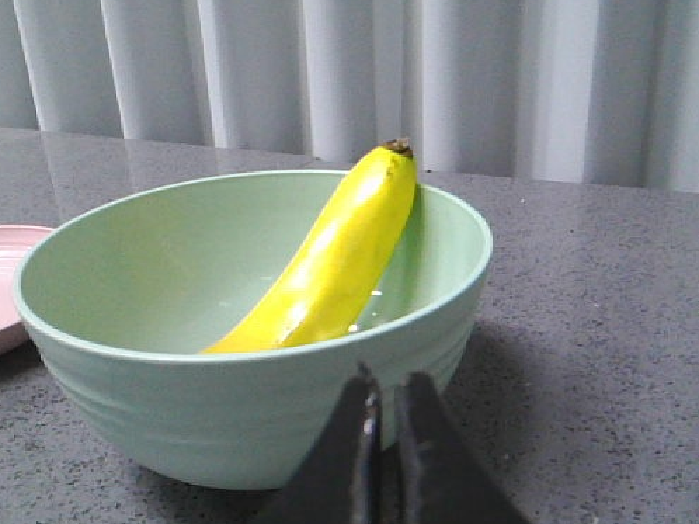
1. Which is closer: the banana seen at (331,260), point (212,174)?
the banana seen at (331,260)
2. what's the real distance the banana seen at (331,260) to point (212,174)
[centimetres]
42.3 cm
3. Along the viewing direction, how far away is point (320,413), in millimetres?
228 mm
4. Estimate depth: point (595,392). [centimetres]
34.3 cm
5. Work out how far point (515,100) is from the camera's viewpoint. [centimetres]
67.6 cm
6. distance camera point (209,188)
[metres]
0.381 m
